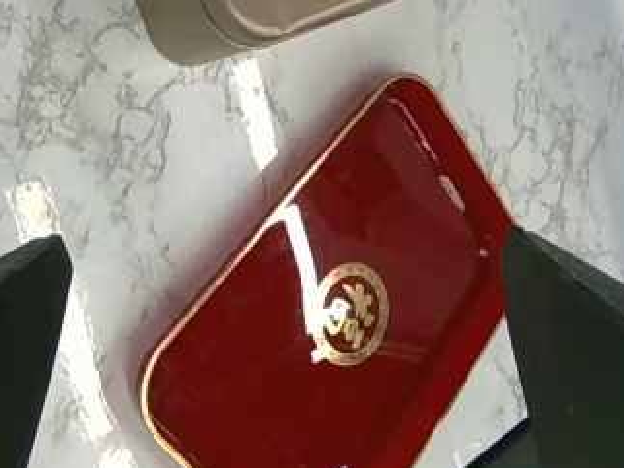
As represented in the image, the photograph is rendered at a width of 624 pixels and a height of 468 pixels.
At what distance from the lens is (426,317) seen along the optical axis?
1.512ft

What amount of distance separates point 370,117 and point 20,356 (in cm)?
32.1

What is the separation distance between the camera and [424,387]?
45.7 centimetres

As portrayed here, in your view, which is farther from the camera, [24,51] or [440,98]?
[440,98]

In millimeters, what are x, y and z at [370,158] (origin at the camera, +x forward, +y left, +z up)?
(426, -32, 43)

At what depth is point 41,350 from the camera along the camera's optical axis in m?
0.135

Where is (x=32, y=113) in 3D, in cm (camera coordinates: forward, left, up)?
(31.2, 11.7, 5.0)

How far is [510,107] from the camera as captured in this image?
0.507 meters

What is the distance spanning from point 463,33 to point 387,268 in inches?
6.32

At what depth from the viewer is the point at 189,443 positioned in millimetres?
364

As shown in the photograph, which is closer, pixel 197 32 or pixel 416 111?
pixel 197 32

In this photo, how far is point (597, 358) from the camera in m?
0.108

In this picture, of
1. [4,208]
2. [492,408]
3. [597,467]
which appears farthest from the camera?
[492,408]

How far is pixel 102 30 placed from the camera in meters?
0.328

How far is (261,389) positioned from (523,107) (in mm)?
268

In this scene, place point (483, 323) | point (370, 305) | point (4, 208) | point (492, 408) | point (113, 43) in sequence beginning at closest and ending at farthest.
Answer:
point (4, 208)
point (113, 43)
point (370, 305)
point (483, 323)
point (492, 408)

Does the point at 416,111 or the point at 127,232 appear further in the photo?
the point at 416,111

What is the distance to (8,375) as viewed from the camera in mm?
119

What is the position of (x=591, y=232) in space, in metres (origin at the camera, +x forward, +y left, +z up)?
(0.570, -0.206, 0.002)

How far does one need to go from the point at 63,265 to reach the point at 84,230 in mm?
190

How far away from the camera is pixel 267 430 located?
15.41 inches

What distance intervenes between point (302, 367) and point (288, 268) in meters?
0.052

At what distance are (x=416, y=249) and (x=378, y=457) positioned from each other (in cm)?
11.8
